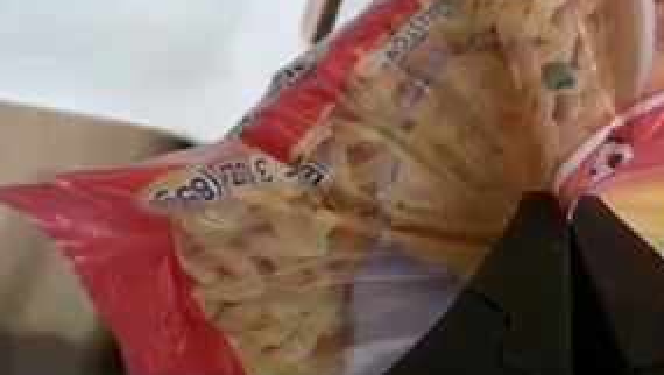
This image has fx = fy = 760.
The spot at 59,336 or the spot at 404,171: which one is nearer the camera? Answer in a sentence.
The nearer one is the spot at 404,171.
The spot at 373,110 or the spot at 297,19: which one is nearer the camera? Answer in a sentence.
The nearer one is the spot at 373,110.
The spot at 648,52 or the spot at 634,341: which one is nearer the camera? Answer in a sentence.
The nearer one is the spot at 634,341.
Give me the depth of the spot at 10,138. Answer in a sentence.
It's 27.4 centimeters away.
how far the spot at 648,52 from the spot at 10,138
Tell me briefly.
Somewhere around 22.6 centimeters.
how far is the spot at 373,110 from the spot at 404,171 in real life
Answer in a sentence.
That's roughly 1.0 centimeters.
